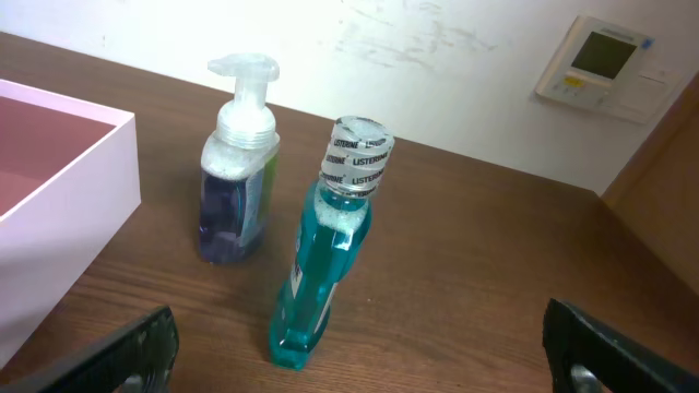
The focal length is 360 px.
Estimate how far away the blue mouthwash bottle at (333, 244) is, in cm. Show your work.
Actual span ≈ 3.5 cm
Edge pixels: (297, 235), (357, 251)
Span in the image = √((357 − 297)² + (251 − 235)²) = 62 px
Depth = focal length × actual span / span in the image = 360 × 3.5 / 62 = 20.3 cm
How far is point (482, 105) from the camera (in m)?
0.601
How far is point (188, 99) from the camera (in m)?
0.530
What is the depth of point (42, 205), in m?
0.196
